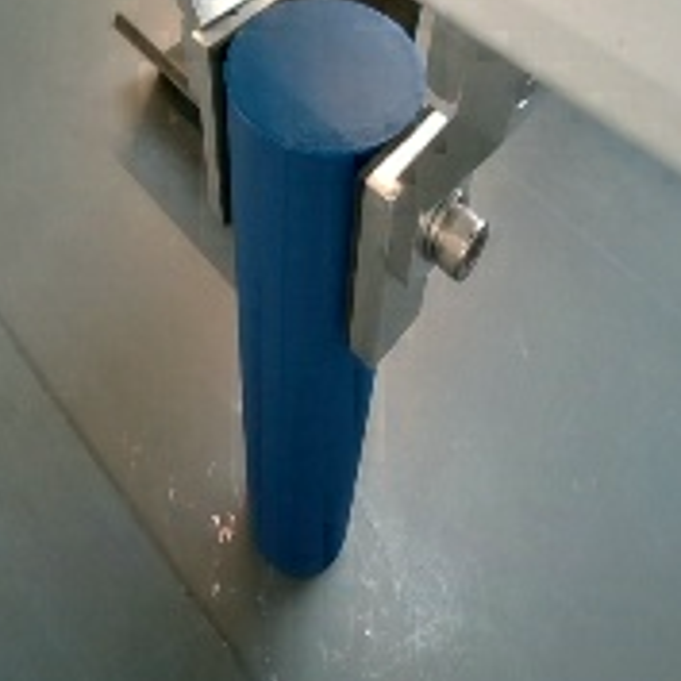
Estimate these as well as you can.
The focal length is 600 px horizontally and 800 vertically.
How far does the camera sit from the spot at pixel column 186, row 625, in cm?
~21.2 cm.

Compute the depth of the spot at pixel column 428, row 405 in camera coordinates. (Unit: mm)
~272 mm.

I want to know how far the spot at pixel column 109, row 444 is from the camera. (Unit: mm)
~241 mm.

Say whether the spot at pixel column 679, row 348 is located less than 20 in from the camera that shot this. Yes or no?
Yes.

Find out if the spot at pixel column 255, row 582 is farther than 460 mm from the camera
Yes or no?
No.

